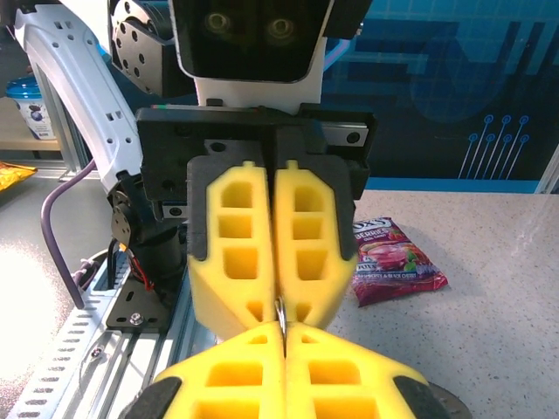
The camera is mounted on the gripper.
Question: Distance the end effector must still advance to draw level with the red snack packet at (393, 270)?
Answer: Something like 30 cm.

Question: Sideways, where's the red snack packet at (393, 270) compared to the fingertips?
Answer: 14 cm right, roughly.

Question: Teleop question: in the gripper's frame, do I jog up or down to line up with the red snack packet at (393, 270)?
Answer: It's down in the gripper's frame.

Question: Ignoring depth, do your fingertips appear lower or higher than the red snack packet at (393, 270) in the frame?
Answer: The fingertips are lower in the frame.

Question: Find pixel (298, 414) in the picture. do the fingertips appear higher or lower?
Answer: In the picture, the fingertips appear higher than pixel (298, 414).

